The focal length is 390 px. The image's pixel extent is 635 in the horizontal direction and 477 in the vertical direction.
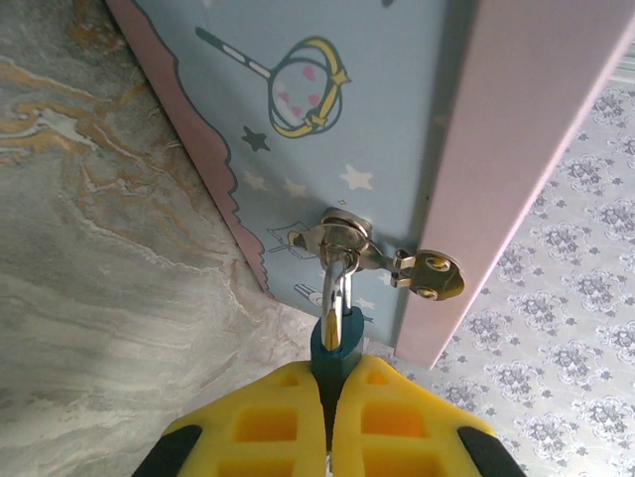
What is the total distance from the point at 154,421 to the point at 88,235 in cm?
8.0

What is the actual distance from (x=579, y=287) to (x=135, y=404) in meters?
0.648

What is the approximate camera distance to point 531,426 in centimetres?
56.2

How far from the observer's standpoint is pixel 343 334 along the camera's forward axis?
0.084 meters

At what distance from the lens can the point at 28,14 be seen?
0.190ft

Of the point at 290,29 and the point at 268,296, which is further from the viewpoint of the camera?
the point at 268,296

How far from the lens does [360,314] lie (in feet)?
0.301

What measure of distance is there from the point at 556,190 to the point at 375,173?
26.05 inches

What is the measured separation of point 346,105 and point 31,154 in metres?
0.053

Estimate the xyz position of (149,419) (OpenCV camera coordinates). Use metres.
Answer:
(-0.055, 0.059, 0.127)

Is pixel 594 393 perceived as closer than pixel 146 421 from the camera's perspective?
No

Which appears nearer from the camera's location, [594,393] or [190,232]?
[190,232]

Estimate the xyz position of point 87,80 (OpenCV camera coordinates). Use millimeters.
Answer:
(-41, -28, 70)

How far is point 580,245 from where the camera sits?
23.21 inches

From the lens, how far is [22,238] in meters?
0.068

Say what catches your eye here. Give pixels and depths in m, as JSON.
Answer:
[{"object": "hasp", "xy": [342, 237], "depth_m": 0.087}, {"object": "teal padlock", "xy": [340, 352], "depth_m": 0.081}]

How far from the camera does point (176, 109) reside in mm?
82

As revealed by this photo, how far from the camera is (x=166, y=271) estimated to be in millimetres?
109
